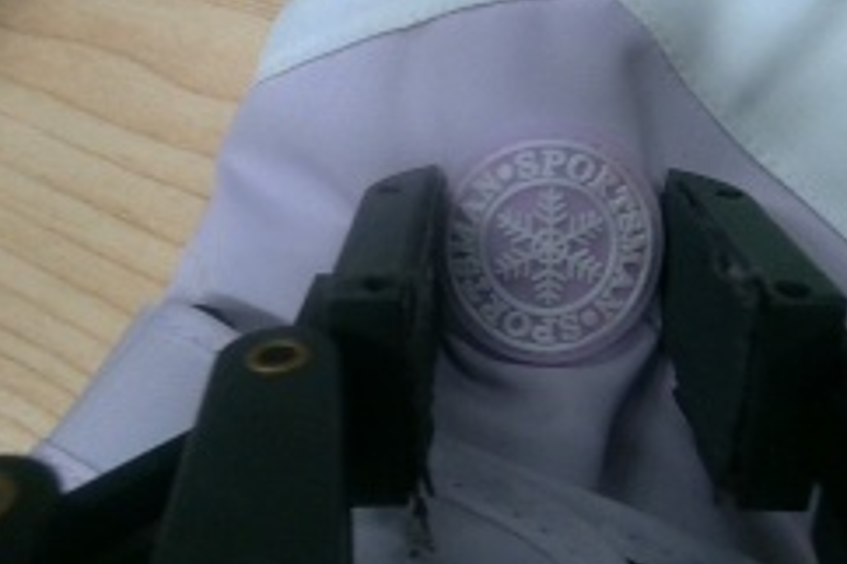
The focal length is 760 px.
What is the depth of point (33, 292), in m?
0.136
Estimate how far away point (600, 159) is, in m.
0.093
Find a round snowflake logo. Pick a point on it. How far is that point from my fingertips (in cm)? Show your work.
Where the fingertips would meet: at (535, 247), depth ≈ 11.2 cm
Round snowflake logo: at (551, 243), depth ≈ 9.2 cm
Forward = object depth − fingertip depth = 9.2 − 11.2 = -2.0 cm
Right of the fingertips ≈ 0.0 cm
Down from the fingertips ≈ -0.2 cm
Total distance = √(forward² + right² + down²) = √((-2.0)² + 0.0² + (-0.2)²) = 2.0 cm
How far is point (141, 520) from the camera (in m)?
0.063
